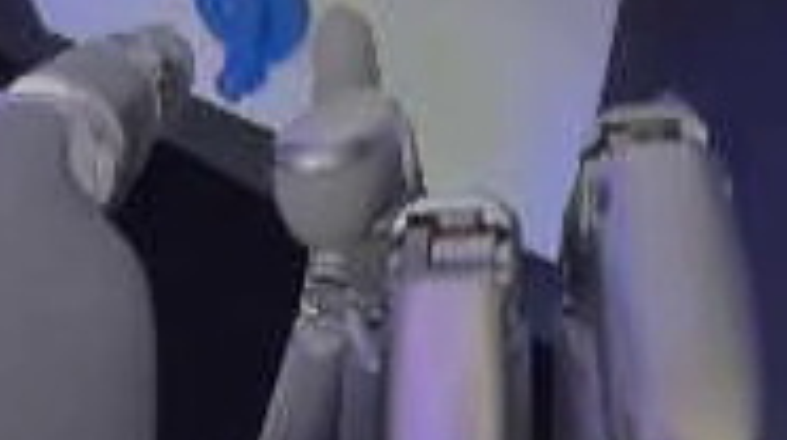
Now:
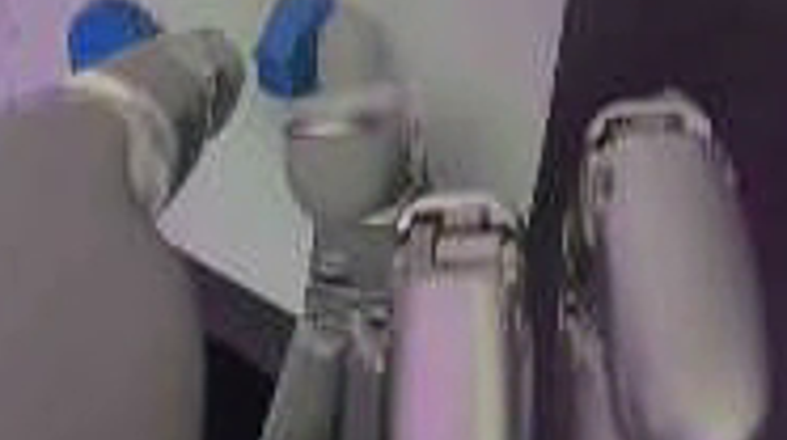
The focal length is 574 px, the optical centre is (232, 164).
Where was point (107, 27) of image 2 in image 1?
out of view
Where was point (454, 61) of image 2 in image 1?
out of view
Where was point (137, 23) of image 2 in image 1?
out of view
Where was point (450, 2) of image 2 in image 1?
out of view
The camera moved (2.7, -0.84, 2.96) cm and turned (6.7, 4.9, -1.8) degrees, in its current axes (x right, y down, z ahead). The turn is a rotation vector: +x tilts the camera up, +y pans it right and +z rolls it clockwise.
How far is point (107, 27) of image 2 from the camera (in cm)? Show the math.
In image 1: out of view, so can't triangulate
Estimated depth ≈ 19.5 cm
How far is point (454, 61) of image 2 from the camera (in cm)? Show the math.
In image 1: out of view, so can't triangulate
Estimated depth ≈ 13.4 cm
